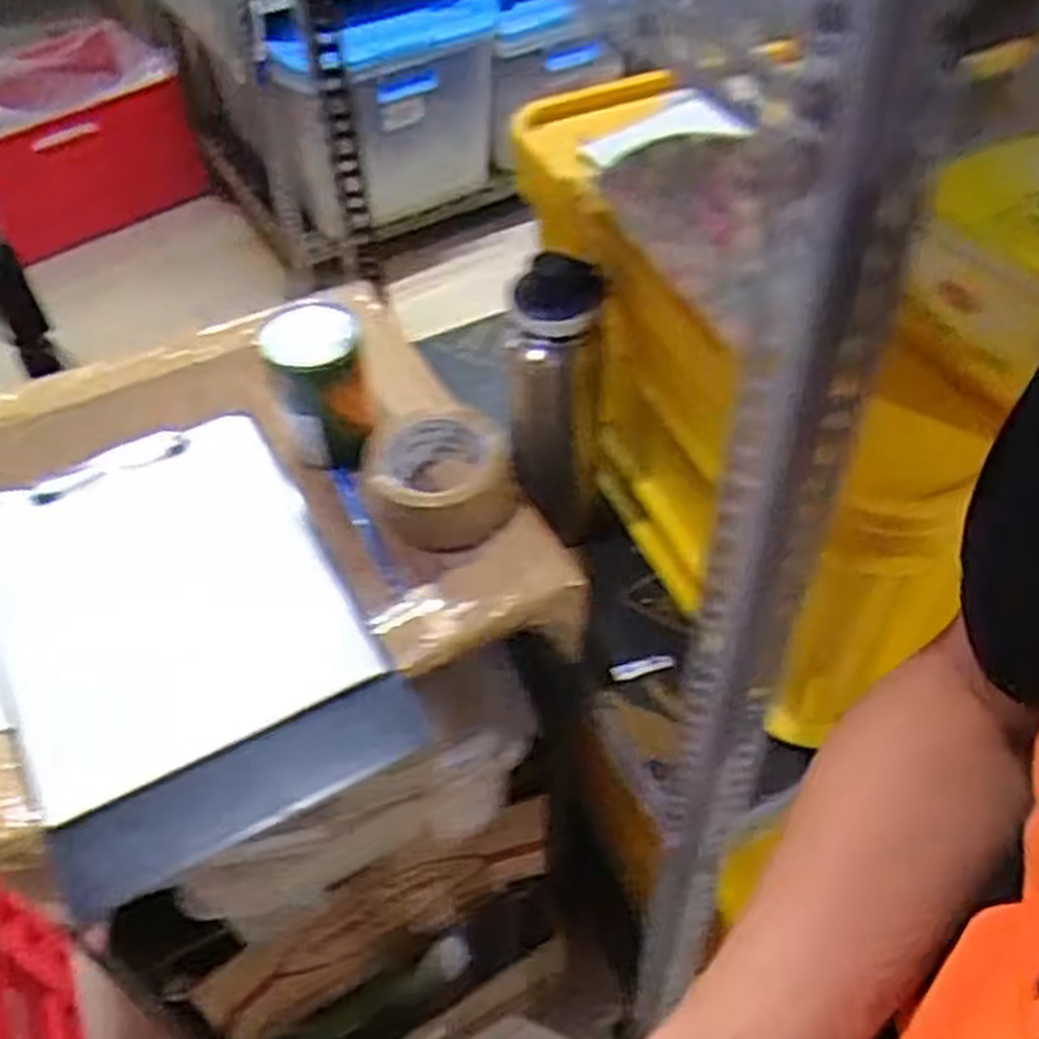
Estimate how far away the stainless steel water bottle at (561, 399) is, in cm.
78.5
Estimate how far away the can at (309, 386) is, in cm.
73.3
